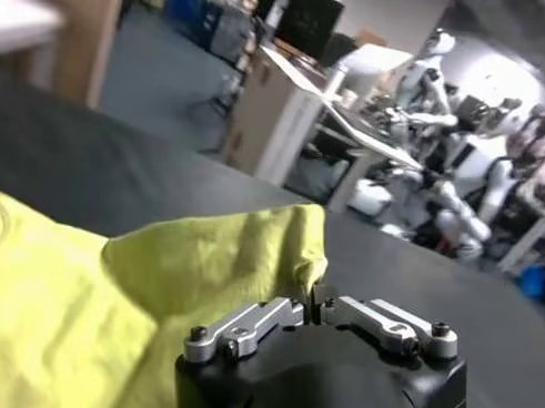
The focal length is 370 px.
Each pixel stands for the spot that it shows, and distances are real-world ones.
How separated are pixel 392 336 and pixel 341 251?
39.2 cm

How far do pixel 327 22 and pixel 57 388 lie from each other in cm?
218.1

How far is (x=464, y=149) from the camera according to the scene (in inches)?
78.91

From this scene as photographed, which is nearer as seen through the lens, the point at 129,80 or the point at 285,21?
the point at 285,21

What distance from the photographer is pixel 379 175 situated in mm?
2375

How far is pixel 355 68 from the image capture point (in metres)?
2.626

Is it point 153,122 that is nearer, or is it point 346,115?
point 346,115

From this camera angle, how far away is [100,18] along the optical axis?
3.035ft

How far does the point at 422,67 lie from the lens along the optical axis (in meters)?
2.767

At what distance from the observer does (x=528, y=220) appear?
12.116 feet

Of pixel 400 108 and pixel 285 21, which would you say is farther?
pixel 400 108

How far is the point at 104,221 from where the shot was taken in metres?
0.354

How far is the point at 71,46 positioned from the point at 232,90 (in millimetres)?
2807

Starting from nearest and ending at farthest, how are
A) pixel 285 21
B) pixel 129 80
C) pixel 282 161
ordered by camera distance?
pixel 282 161, pixel 285 21, pixel 129 80

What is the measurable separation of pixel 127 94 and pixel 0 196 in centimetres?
271.0

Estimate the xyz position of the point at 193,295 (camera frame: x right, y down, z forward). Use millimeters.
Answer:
(-60, 70, 281)

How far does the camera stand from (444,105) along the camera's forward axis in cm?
269.5

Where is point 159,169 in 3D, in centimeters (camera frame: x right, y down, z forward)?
(-14.4, -4.5, 47.6)

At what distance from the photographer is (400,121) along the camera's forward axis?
272.7 centimetres

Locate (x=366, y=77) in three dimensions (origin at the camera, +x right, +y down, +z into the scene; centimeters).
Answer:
(63.9, -85.7, 242.8)

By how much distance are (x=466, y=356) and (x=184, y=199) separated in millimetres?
430

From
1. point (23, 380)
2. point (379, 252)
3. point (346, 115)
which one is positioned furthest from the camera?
point (346, 115)

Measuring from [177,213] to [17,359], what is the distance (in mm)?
217
